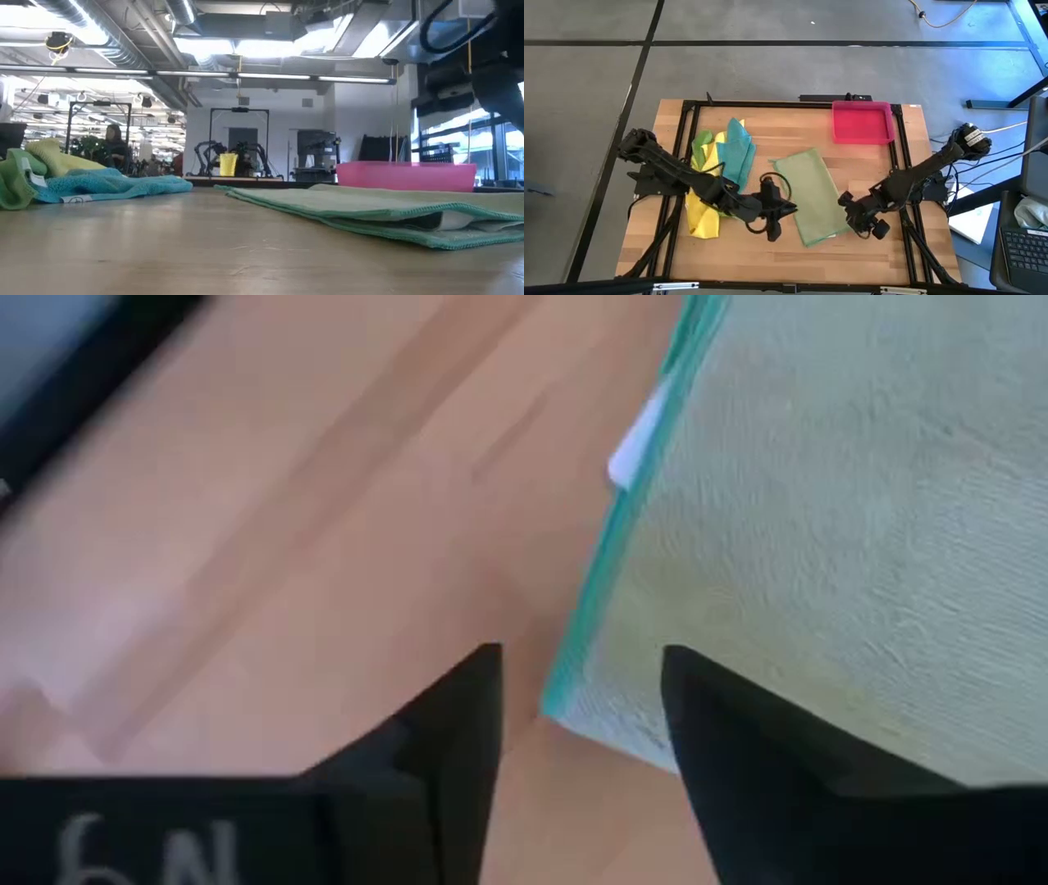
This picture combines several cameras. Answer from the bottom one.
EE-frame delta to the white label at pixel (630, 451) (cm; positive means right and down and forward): (+2.4, -3.7, +8.1)
